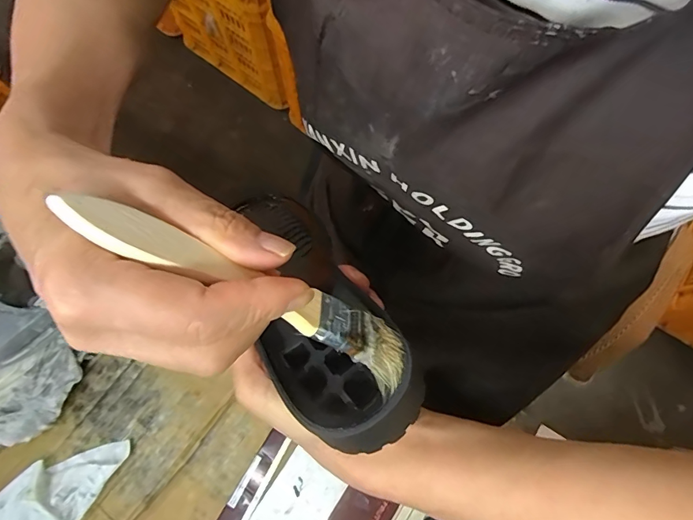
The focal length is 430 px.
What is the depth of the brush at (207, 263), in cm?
16.7
